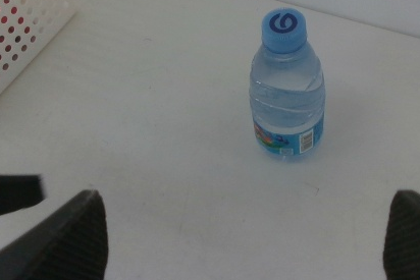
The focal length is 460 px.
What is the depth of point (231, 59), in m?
0.522
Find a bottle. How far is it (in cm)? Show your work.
Pixel: (287, 88)
Endpoints: (250, 82), (323, 82)
Size in the image = 323 - 250 = 73 px
Real size ≈ 5.7 cm
Distance from the camera = focal length × real size / size in the image = 460 × 5.7 / 73 = 35.9 cm
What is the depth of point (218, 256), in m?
0.395
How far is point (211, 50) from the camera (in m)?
0.534
